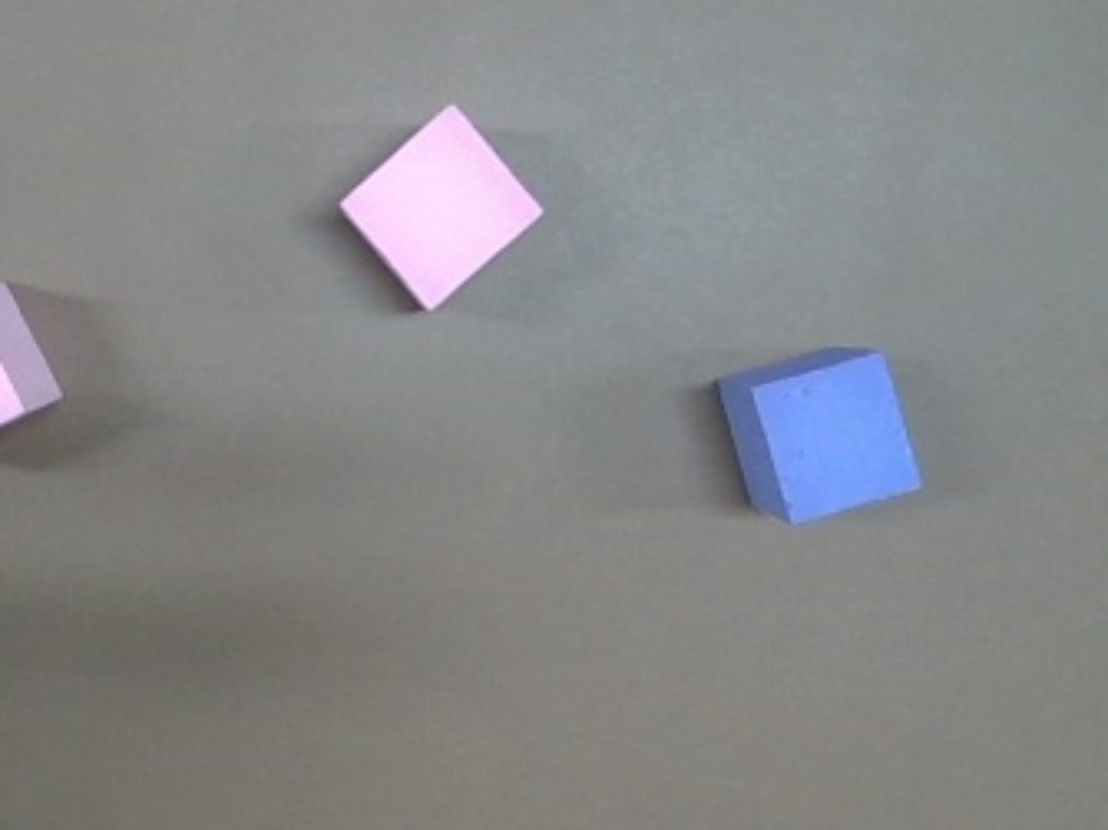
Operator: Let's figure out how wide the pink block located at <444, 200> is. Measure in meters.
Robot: roughly 0.061 meters
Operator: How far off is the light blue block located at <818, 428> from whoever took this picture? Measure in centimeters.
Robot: roughly 53.3 centimeters
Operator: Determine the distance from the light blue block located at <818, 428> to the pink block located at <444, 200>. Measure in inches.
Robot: roughly 7.2 inches
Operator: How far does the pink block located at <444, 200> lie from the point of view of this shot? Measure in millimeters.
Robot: roughly 525 millimeters
